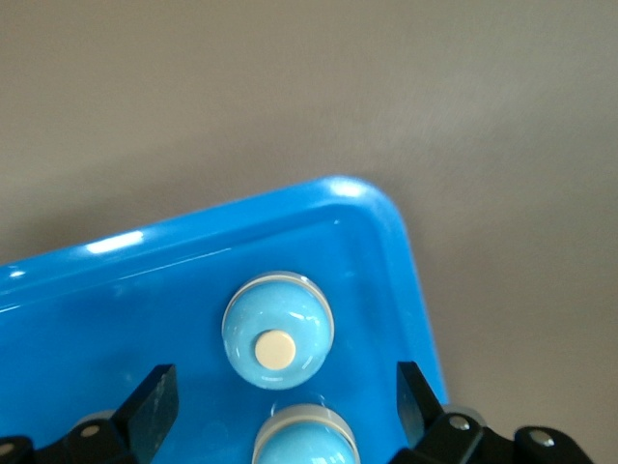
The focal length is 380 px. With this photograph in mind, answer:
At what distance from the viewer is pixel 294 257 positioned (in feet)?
0.74

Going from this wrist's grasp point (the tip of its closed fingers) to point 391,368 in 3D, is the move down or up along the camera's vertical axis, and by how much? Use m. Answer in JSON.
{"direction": "down", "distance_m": 0.023}

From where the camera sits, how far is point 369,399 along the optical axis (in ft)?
0.77

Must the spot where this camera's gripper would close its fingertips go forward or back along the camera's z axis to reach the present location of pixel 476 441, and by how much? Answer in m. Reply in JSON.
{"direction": "back", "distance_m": 0.067}

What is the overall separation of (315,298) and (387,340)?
5.2 centimetres

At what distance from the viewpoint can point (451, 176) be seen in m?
0.23

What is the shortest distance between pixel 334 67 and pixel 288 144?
5.4cm

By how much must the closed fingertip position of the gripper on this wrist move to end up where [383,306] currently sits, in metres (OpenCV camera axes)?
(0.052, -0.018, 0.051)

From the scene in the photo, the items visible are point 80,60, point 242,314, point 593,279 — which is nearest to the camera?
point 242,314

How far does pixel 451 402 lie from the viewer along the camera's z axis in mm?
240

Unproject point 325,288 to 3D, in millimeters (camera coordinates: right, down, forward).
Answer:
(9, 33, 228)

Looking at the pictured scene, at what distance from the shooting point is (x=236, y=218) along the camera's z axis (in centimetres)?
19.4

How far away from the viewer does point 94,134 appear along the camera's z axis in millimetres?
220

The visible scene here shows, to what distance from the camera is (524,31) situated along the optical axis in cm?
22.5

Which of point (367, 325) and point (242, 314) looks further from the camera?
point (367, 325)

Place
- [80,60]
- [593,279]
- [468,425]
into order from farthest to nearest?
[593,279], [80,60], [468,425]

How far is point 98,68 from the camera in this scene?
0.22 m

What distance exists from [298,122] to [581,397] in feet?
0.84

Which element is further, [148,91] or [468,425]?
[148,91]

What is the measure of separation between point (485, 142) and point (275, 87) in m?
0.13

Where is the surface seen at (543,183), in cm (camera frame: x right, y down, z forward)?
(14.5, -3.2, 23.2)

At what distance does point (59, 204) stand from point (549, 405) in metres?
0.34

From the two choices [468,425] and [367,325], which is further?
[367,325]

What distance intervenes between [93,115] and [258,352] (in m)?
0.17

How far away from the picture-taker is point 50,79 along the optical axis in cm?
21.7

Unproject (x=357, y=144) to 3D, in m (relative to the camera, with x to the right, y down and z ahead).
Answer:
(0.028, -0.054, 0.226)

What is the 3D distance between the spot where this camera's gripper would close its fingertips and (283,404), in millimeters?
85
